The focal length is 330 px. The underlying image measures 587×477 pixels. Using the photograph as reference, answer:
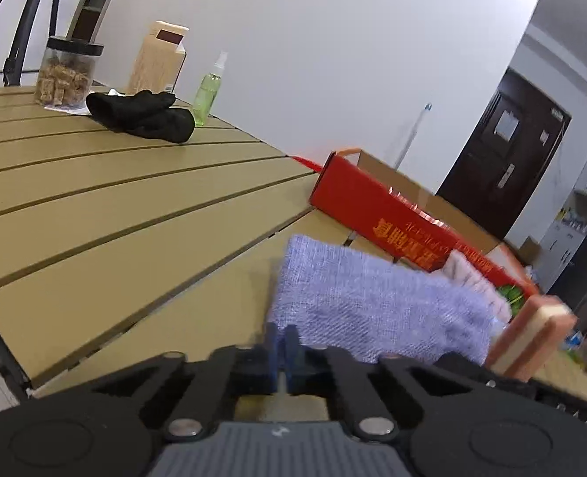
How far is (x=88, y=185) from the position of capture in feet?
0.726

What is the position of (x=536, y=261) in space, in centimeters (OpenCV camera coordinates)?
(277.8, 23.0, 299.3)

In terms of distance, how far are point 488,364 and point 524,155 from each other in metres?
3.949

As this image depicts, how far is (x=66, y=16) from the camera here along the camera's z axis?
759 mm

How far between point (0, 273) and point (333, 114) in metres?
1.643

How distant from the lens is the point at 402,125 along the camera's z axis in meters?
1.473

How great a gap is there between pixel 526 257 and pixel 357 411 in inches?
161.11

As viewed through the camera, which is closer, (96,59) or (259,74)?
(96,59)

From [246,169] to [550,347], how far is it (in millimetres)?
388

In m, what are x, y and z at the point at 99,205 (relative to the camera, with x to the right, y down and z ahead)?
(-0.140, -0.025, 0.208)

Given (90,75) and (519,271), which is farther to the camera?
(519,271)

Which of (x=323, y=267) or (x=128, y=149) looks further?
(x=128, y=149)

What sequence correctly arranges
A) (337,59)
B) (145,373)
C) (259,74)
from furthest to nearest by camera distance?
(259,74), (337,59), (145,373)

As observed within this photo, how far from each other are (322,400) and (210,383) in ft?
0.323

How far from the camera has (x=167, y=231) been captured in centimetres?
22.2

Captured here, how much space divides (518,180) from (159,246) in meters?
4.046

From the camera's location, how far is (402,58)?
54.26 inches

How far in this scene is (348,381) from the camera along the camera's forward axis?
81 millimetres

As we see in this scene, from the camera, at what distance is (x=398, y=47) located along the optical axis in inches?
53.83

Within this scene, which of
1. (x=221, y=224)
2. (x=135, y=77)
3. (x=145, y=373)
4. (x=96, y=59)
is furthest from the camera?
(x=135, y=77)

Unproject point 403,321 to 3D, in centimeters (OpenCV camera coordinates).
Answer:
(6.3, 4.6, 17.5)

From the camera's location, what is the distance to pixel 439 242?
366 millimetres

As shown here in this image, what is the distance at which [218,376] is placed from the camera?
0.273ft
